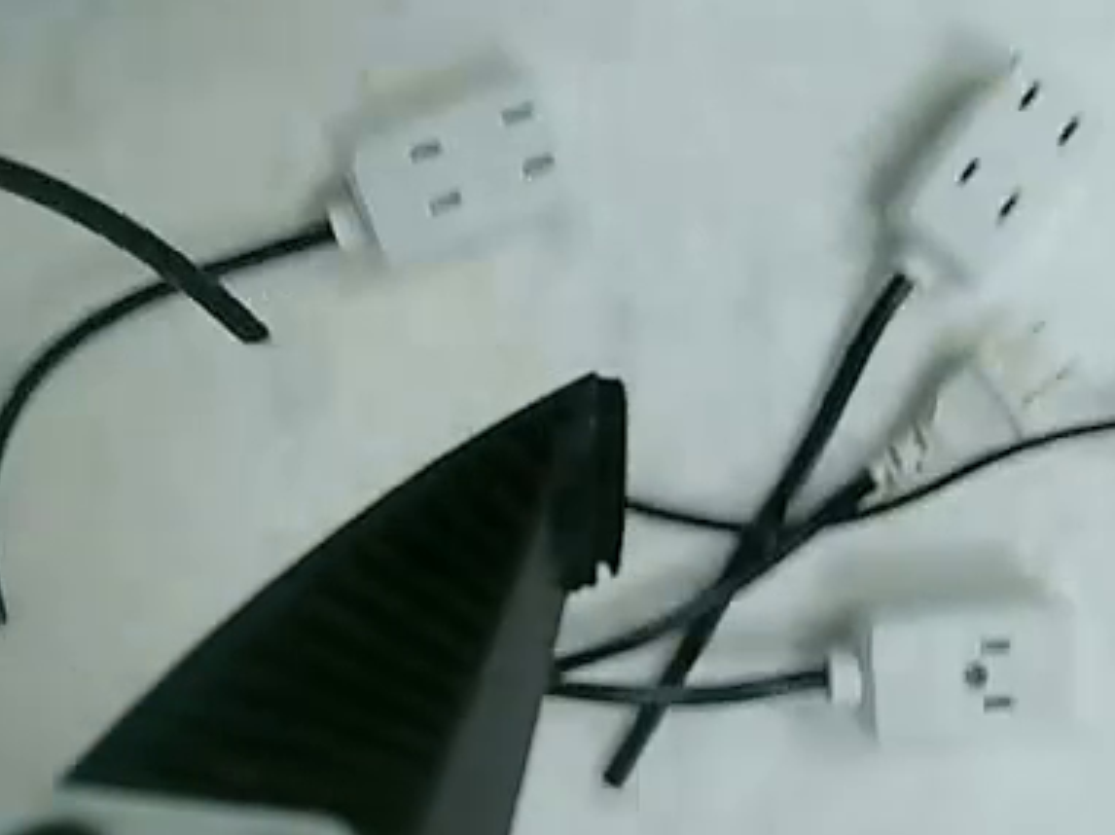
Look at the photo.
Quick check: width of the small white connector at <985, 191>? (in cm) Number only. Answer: 3.4
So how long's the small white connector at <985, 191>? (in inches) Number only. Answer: 2.2
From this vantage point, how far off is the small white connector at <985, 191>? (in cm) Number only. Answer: 31.2
